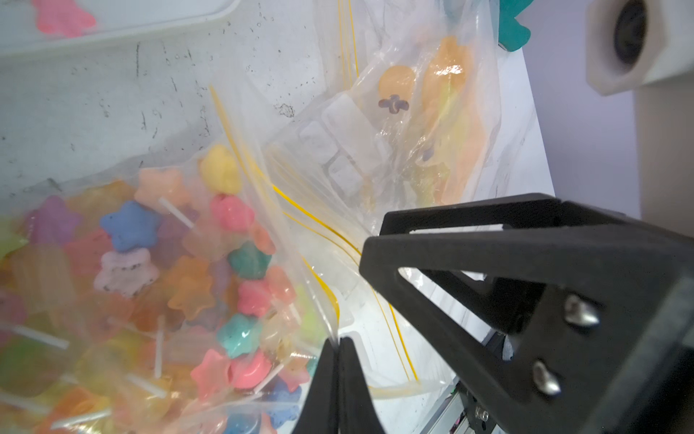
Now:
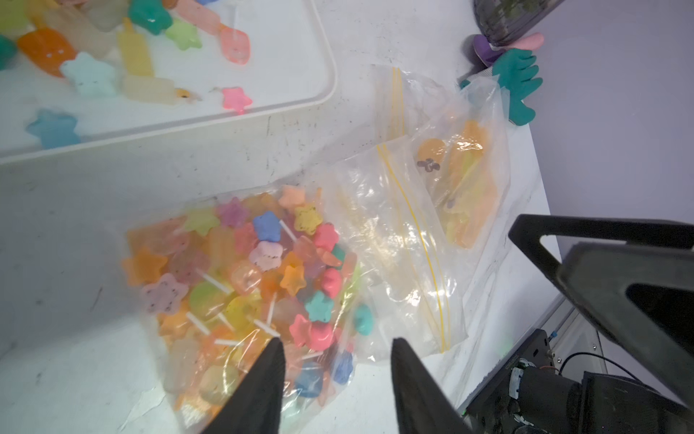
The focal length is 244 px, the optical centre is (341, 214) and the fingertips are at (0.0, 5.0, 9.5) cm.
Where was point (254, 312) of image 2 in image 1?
[126, 361]
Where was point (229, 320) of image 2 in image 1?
[82, 382]
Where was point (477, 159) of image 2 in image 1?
[458, 89]
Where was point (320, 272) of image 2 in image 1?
[237, 277]
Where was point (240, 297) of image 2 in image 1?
[97, 344]
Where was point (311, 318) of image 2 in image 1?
[228, 352]
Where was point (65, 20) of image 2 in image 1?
out of view
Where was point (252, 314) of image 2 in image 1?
[122, 366]
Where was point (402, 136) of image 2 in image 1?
[357, 69]
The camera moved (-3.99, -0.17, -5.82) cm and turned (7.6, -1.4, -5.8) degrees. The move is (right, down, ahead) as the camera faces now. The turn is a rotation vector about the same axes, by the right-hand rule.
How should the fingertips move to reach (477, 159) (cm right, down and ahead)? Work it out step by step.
In image 1: (458, 89)
Lens distortion: small, but non-square pixels can throw off triangulation
Estimated depth: about 26.7 cm
Right of the camera: about 14.9 cm
Down from the camera: about -5.6 cm
Offset = (right, down, depth) - fingertips = (14.9, -5.6, 26.7) - (0.0, 5.0, 9.5) = (14.9, -10.6, 17.2) cm
Between the fingers? no
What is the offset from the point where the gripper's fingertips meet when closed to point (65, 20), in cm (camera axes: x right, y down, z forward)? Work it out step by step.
In image 1: out of view, so can't triangulate
Estimated depth: about 13.9 cm
Right of the camera: about -15.8 cm
Down from the camera: about -10.4 cm
Offset = (right, down, depth) - fingertips = (-15.8, -10.4, 13.9) - (0.0, 5.0, 9.5) = (-15.8, -15.4, 4.4) cm
Between the fingers? no
